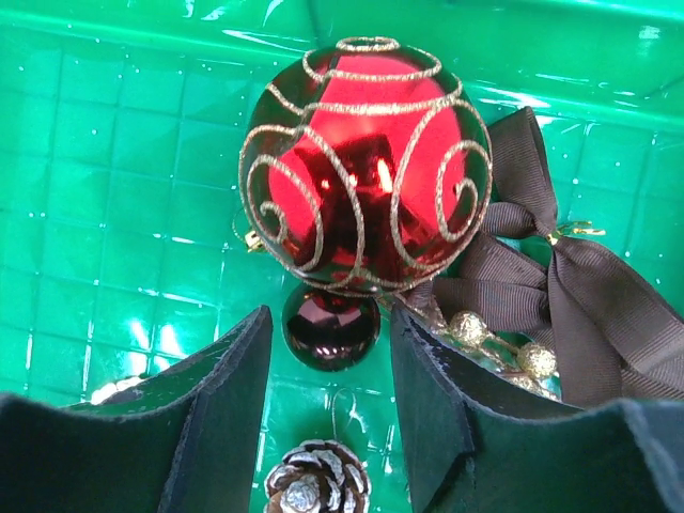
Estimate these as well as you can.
Q: Compared with the spot now at the image centre, does the gold glitter ball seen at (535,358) slip out of the picture later or earlier when the camera turns right?
[1] later [2] earlier
A: [1] later
Q: If a plate must go to the left of both the gold glitter ball and the dark red bauble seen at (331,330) in the image, which one must it go beside, the gold glitter ball or the dark red bauble?
[1] the dark red bauble [2] the gold glitter ball
A: [1] the dark red bauble
